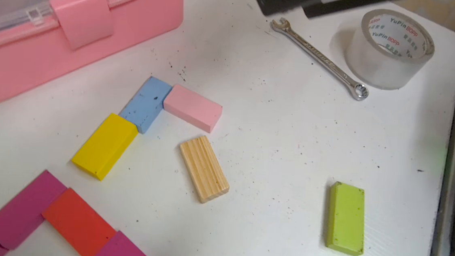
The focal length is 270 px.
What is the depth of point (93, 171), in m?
0.249
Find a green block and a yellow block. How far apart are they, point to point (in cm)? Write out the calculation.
Green block: pixel (344, 239), depth ≈ 24.6 cm
Yellow block: pixel (96, 158), depth ≈ 25.5 cm
Difference across the image ≈ 24.0 cm
Depth difference = 25.5 − 24.6 = 0.9 cm
Distance = √(difference across the image² + depth difference²) = √(24.0² + 0.9²) = 24.0 cm
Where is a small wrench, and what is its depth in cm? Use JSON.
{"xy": [358, 89], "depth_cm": 34.7}
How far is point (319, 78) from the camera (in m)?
0.352
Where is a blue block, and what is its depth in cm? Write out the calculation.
Location: (142, 109)
Opposite edges: (133, 122), (163, 82)
Apparent size = √((163 − 133)² + (122 − 82)²) = 50 px
Real size ≈ 5.6 cm
Distance from the camera = focal length × real size ÷ apparent size = 270 × 5.6 ÷ 50 = 30.2 cm
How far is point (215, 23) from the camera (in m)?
0.376
